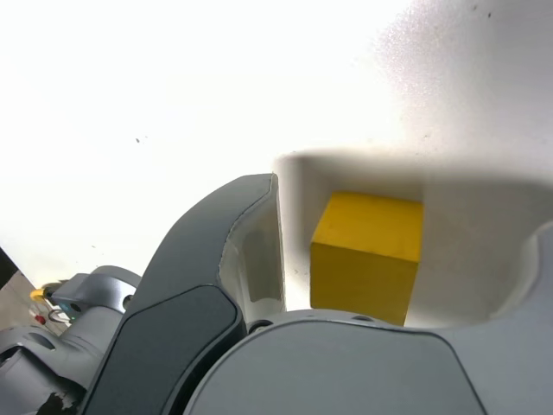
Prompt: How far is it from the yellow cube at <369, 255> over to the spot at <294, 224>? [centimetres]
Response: about 6.3 centimeters

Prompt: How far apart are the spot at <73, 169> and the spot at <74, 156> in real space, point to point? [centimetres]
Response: about 1.2 centimeters

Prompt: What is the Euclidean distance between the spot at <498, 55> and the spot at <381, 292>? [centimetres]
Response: about 9.1 centimeters

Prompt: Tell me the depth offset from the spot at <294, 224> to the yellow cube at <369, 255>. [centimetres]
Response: about -5.8 centimeters

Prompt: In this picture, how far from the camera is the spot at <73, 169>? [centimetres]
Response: about 22.9 centimeters

